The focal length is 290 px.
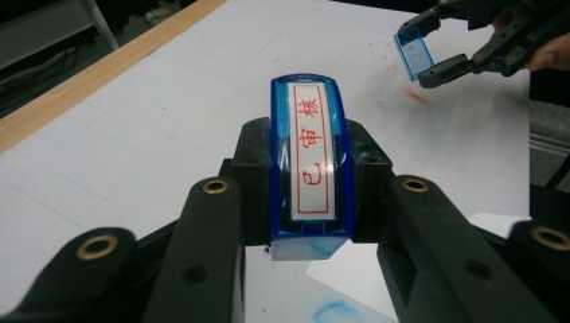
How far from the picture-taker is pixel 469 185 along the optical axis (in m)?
0.264

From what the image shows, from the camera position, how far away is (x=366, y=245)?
23.2 centimetres

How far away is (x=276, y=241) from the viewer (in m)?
0.088

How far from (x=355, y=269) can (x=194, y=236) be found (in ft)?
0.616

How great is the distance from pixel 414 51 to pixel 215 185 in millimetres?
258

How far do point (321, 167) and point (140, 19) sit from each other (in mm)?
2036

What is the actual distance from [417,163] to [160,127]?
0.914 feet

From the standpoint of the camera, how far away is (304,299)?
0.682ft

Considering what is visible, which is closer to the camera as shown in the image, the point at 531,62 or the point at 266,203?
the point at 266,203

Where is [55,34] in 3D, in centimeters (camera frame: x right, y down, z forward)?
(-109.5, -60.9, 138.5)

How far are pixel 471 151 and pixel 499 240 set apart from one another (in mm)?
260

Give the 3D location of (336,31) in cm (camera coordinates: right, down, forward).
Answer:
(8.3, -20.3, 45.6)

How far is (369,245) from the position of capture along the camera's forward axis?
0.232 meters

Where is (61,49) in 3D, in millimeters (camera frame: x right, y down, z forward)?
(-1106, -556, 1431)

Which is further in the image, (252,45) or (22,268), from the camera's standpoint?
(252,45)

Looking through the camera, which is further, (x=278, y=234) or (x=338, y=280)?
(x=338, y=280)

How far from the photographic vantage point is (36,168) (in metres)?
0.300

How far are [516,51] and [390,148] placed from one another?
13.1 centimetres

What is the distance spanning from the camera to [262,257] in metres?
0.229

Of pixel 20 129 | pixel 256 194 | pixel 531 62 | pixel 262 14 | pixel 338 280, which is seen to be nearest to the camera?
pixel 256 194

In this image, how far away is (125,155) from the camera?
1.004 feet

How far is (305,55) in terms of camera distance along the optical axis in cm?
41.4

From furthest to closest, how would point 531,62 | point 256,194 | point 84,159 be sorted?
point 84,159, point 531,62, point 256,194
